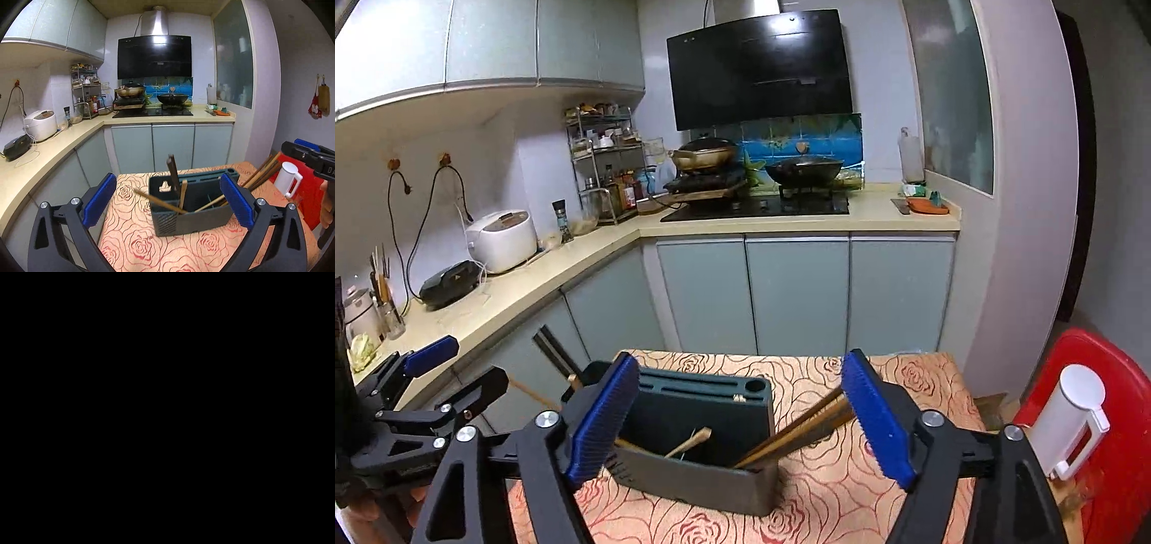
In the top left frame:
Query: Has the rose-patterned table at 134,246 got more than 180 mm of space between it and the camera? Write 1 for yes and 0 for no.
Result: 1
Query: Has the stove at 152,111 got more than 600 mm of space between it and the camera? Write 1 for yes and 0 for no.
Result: 1
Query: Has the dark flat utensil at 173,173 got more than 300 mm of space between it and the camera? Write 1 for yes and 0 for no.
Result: 0
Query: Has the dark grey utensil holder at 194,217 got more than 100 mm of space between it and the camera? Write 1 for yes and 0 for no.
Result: 1
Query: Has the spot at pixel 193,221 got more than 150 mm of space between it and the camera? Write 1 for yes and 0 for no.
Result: 1
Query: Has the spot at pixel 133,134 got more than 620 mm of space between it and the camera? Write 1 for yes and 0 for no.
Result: 1
